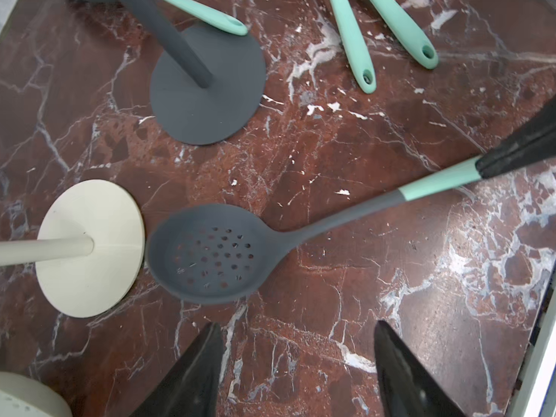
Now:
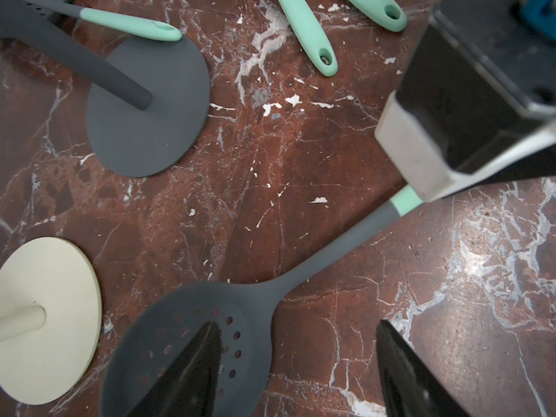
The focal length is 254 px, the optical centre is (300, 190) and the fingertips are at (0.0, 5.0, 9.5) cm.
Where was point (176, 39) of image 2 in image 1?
[242, 34]
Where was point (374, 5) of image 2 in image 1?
[414, 41]
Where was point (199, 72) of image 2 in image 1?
[257, 65]
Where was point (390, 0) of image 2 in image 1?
[427, 41]
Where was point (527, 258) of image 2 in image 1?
[498, 266]
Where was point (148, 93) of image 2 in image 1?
[209, 74]
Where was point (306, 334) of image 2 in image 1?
[316, 296]
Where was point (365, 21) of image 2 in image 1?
[404, 54]
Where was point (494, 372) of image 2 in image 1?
[458, 346]
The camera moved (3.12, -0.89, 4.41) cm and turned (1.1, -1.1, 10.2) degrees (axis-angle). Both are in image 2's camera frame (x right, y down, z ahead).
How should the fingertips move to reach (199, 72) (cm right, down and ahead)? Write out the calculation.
Same point in image 1: (257, 65)
Lens distortion: small
With the camera's turn undone = (257, 65) rotated by (-1.1, 1.1, -10.2) degrees = (242, 80)
Shift in x = 242 - 199 = 43 px
Pixels from centre = 242 - 300 = -58 px
Depth = (focal length × move right - pixels from centre × move ahead) / shift = (254 × 3.12 - (-58) × 4.41) / 43 = (792.48 - (-255.78)) / 43 = 1048.26 / 43 = 24.4 cm
Right of the camera ≈ -9.8 cm
Down from the camera ≈ -10.7 cm
Offset = (right, down, depth) - fingertips = (-9.8, -10.7, 24.4) - (0.0, 5.0, 9.5) = (-9.8, -15.7, 14.9) cm
Would closing now pinch that exact spot? no
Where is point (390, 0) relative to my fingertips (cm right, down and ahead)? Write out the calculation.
Same point in image 1: (427, 41)
Lens distortion: small
With the camera's turn undone = (427, 41) rotated by (-1.1, 1.1, -10.2) degrees = (404, 26)
Shift in y = 26 - 0 = 26 px
Pixels from centre = 26 - 190 = -164 px
Depth = (focal length × move down - pixels from centre × move ahead) / shift = (254 × (-0.89) - (-164) × 4.41) / 26 = (-226.06 - (-723.24)) / 26 = 497.18 / 26 = 19.1 cm
Right of the camera ≈ 6.8 cm
Down from the camera ≈ -13.5 cm
Offset = (right, down, depth) - fingertips = (6.8, -13.5, 19.1) - (0.0, 5.0, 9.5) = (6.8, -18.5, 9.6) cm
Would closing now pinch that exact spot? no
